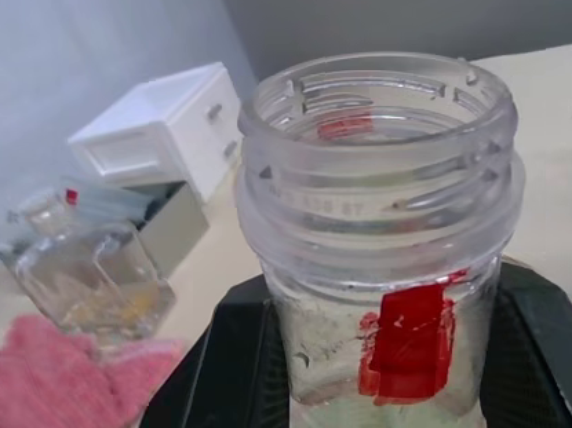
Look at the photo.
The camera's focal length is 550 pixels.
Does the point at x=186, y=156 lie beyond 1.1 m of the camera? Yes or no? no
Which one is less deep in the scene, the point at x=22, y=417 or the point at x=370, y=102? point at x=370, y=102
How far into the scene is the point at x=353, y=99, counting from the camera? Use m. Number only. 0.081
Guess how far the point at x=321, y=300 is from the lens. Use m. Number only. 0.069
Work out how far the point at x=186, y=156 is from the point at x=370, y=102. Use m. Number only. 0.511
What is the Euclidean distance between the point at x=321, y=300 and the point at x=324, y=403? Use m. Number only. 0.020
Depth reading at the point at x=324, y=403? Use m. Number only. 0.080
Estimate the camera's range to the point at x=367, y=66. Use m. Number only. 0.079
